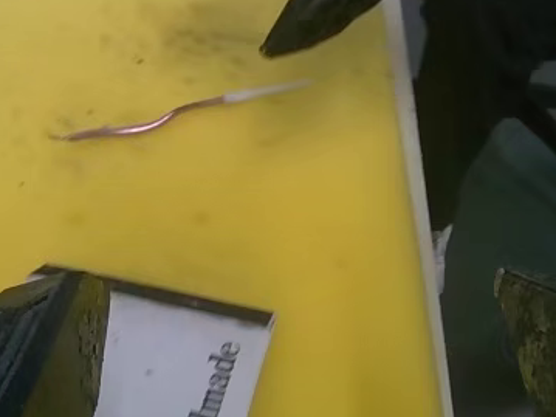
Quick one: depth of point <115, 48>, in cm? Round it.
31

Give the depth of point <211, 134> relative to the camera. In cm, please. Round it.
26

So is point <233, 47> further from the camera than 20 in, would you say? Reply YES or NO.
NO

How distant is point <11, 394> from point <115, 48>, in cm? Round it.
27

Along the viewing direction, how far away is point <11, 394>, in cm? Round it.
6

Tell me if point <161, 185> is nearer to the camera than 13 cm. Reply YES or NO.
NO

